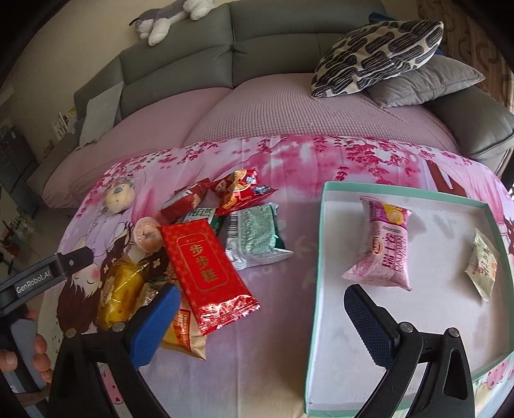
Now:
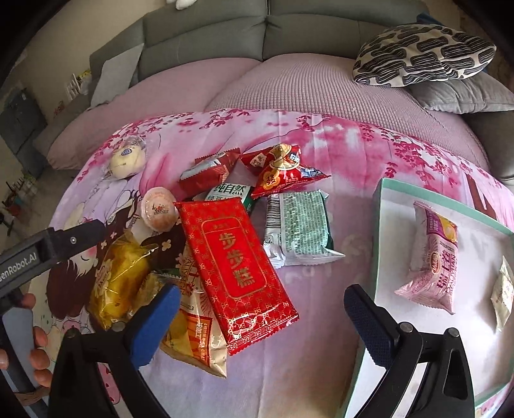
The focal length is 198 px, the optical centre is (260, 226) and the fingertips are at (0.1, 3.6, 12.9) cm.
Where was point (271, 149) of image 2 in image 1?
[229, 175]
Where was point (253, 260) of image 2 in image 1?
[217, 262]
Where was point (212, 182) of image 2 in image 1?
[186, 209]
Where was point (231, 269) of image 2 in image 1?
[199, 270]
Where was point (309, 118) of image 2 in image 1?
[268, 141]
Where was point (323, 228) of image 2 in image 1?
[270, 232]
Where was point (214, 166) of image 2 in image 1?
[185, 195]
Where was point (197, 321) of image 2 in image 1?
[179, 313]
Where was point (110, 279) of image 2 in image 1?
[113, 290]
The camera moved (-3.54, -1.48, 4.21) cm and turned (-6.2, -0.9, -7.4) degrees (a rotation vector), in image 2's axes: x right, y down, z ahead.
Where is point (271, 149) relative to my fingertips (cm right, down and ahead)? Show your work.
In image 1: (229, 175)
Lens distortion: small
With the camera's turn undone = (229, 175) rotated by (6.2, 0.9, 7.4) degrees = (240, 148)
Parallax in x = 240 - 271 = -31 px
Pixels from centre = 240 - 260 = -20 px
Depth = (focal length * move right - pixels from centre * move ahead) / parallax = (198 * (-3.54) - (-20) * 4.21) / (-31) = (-700.92 - (-84.2)) / (-31) = -616.72 / (-31) = 19.9 cm
Right of the camera ~ 1.2 cm
Down from the camera ~ -8.3 cm
From the fingertips = (right, down, depth) - fingertips = (1.2, -8.3, 19.9) - (0.1, 3.6, 12.9) = (1.1, -11.9, 7.0) cm
If I closed now, would that point be between the fingertips? no
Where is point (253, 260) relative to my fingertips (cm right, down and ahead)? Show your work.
In image 1: (217, 262)
Lens distortion: small
With the camera's turn undone = (217, 262) rotated by (6.2, 0.9, 7.4) degrees = (218, 235)
Parallax in x = 218 - 253 = -35 px
Pixels from centre = 218 - 260 = -42 px
Depth = (focal length * move right - pixels from centre * move ahead) / parallax = (198 * (-3.54) - (-42) * 4.21) / (-35) = (-700.92 - (-176.82)) / (-35) = -524.1 / (-35) = 15.0 cm
Right of the camera = (x - centre x) * depth / focal length = (253 - 260) * 15.0 / 198 = -0.5 cm
Down from the camera = (y - centre y) * depth / focal length = (260 - 226) * 15.0 / 198 = 2.6 cm
From the fingertips = (right, down, depth) - fingertips = (-0.5, 2.6, 15.0) - (0.1, 3.6, 12.9) = (-0.6, -1.0, 2.1) cm
If I closed now, would that point be between the fingertips? no
